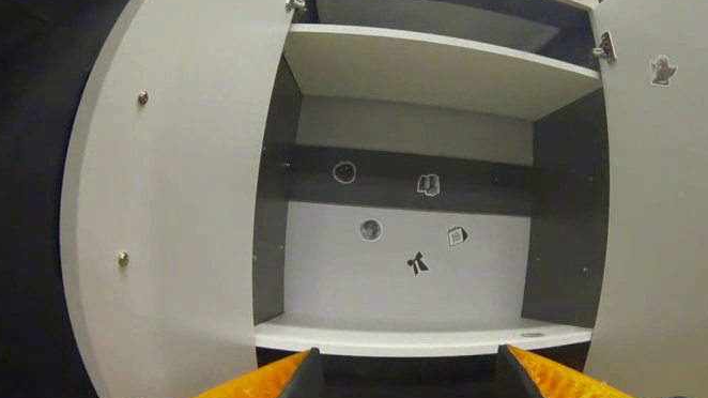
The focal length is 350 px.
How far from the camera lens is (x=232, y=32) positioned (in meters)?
0.235

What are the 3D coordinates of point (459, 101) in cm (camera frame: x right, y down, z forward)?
(17.3, -19.1, 53.8)

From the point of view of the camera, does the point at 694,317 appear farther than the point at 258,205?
No

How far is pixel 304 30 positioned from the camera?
0.361 m

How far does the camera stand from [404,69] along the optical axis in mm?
445

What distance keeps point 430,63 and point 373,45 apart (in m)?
0.085

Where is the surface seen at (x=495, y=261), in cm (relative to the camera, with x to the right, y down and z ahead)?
(26.2, 13.5, 59.0)

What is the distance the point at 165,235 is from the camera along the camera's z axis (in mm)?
193

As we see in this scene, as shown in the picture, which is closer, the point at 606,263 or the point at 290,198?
the point at 606,263

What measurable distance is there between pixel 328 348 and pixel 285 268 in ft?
0.912

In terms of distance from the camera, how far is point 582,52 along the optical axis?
386 millimetres

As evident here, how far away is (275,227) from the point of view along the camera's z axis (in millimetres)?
526

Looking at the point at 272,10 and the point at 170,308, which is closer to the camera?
the point at 170,308

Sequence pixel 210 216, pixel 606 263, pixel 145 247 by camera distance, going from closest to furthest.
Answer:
pixel 145 247
pixel 210 216
pixel 606 263

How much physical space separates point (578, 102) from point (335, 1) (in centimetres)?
42.7

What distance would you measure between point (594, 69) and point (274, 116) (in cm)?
45.3

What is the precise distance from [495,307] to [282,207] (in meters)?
0.448

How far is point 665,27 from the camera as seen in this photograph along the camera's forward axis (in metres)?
0.206

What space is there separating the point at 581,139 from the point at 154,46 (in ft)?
1.722

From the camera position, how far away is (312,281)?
1.987 ft

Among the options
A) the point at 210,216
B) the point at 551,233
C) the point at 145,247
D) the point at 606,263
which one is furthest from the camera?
the point at 551,233

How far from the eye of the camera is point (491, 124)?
23.44 inches

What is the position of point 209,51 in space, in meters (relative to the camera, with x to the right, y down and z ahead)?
(-0.109, -0.117, 0.209)
